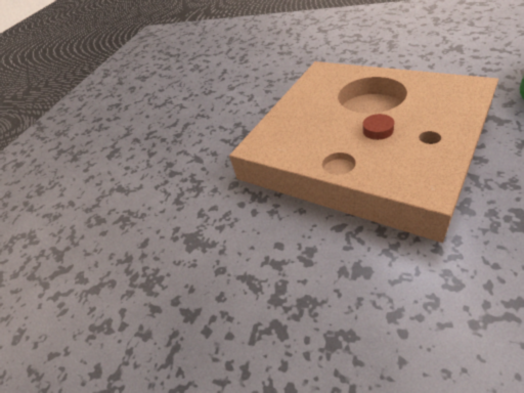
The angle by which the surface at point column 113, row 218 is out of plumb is 90 degrees.
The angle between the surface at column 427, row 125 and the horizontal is 0 degrees.
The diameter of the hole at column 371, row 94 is 2in.
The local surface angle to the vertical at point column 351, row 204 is 0 degrees.
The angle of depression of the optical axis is 45 degrees.
